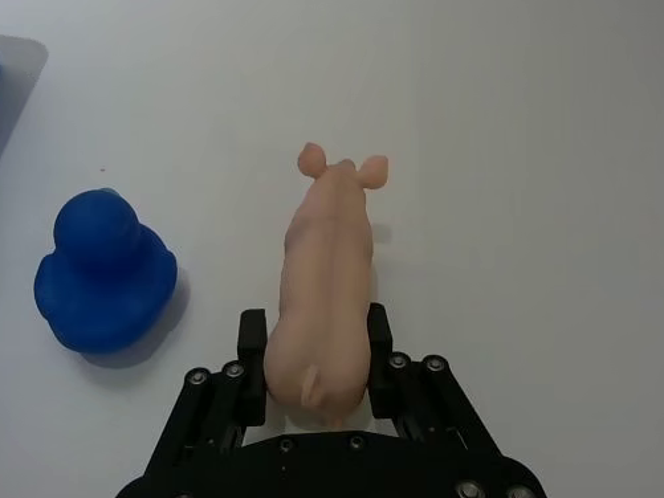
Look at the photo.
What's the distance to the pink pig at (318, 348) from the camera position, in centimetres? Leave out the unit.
14.7
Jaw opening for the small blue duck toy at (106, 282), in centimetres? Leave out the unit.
4.3
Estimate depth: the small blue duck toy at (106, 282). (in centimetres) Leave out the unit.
16.8
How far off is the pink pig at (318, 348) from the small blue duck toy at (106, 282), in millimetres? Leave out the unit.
72
